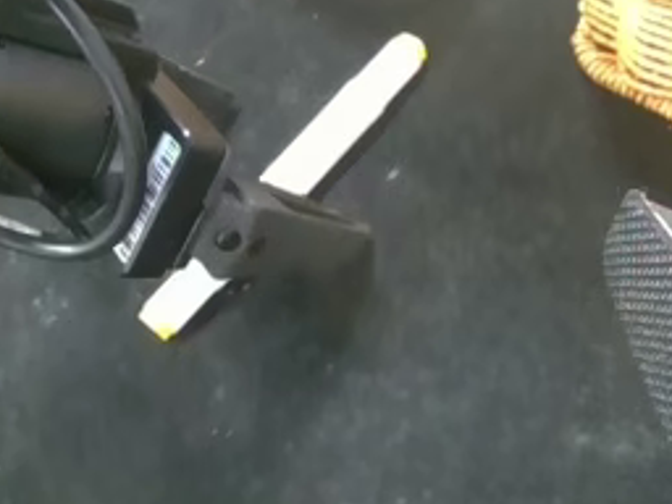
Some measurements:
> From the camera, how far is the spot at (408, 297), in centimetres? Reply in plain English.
Maybe 29.6 cm.
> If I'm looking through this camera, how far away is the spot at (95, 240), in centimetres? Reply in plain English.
24.4 cm, roughly.
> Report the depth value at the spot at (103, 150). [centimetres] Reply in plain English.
24.4 cm or so.
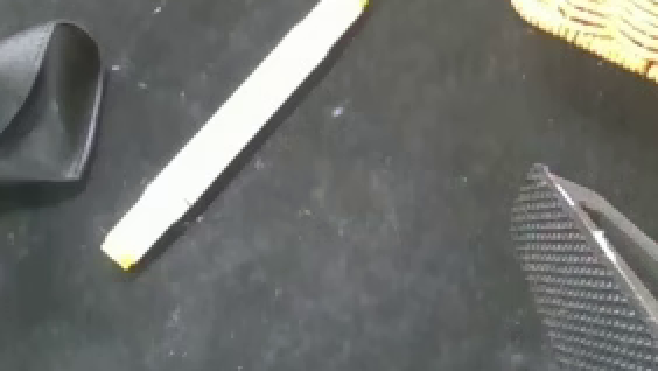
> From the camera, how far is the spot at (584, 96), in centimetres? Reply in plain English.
Maybe 28.6 cm.
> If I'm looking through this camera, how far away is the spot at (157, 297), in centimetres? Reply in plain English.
28.8 cm, roughly.
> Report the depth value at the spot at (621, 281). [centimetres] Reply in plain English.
9.8 cm or so.
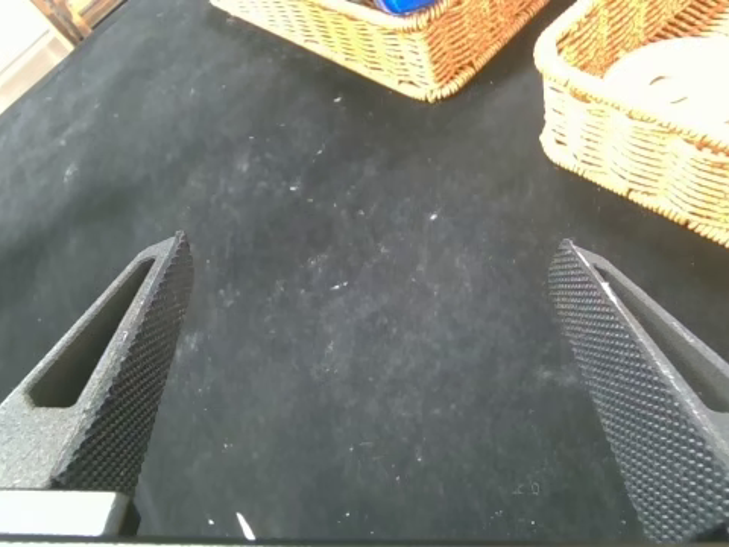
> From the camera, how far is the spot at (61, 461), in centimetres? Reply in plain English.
Maybe 7.3 cm.
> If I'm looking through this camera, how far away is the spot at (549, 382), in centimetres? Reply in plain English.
24.2 cm, roughly.
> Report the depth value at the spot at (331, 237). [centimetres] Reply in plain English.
33.7 cm or so.
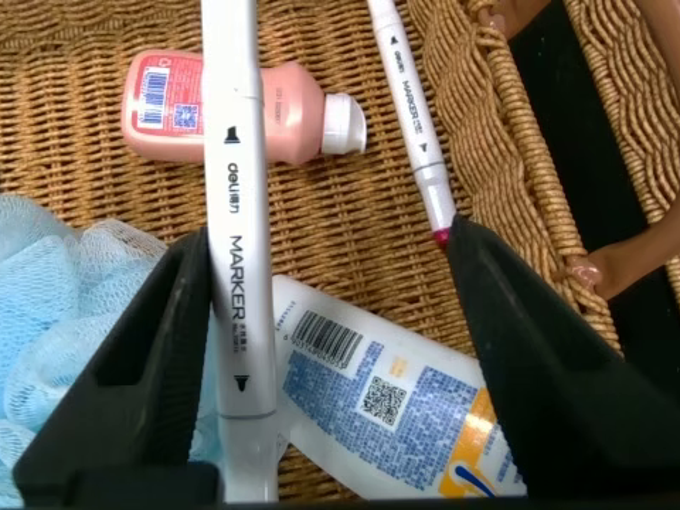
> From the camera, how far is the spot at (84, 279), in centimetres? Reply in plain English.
Maybe 12.9 cm.
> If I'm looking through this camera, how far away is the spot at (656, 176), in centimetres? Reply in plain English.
23.6 cm, roughly.
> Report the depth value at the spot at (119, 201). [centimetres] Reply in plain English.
22.8 cm or so.
